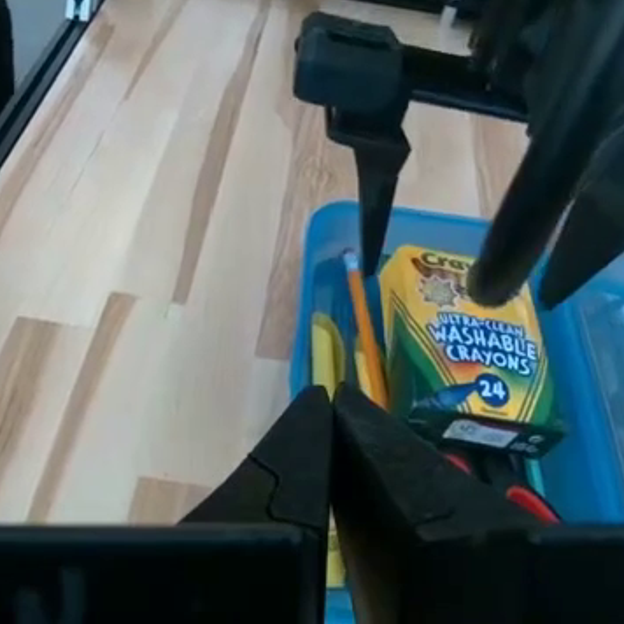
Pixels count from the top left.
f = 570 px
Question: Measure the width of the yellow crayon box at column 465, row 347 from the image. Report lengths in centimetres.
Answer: about 7.3 cm

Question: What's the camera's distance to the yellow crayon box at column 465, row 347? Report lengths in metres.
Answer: about 0.257 m

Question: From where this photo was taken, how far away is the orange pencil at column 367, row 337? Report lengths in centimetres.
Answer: about 28.8 cm

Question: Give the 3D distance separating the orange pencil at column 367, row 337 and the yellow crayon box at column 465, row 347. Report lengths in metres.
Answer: about 0.051 m

